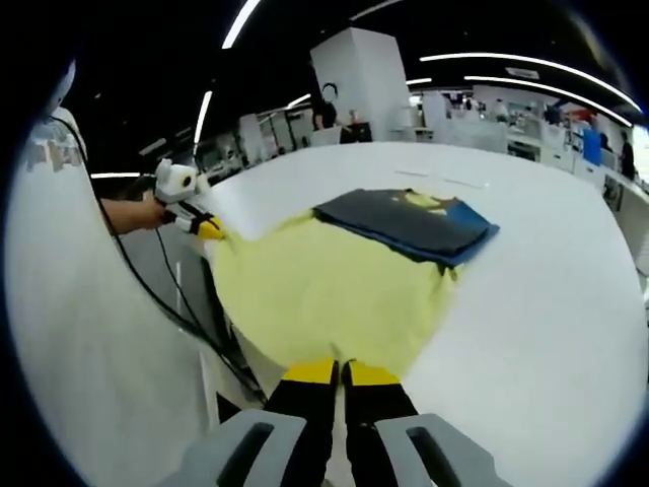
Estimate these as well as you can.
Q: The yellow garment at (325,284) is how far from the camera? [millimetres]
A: approximately 262 mm
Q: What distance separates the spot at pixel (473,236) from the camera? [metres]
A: approximately 0.255 m
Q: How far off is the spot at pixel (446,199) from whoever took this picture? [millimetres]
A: approximately 381 mm
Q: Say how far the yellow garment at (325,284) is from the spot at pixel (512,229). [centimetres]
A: approximately 31.1 cm
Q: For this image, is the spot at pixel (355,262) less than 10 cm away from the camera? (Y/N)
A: N
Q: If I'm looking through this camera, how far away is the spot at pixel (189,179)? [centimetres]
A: approximately 31.4 cm
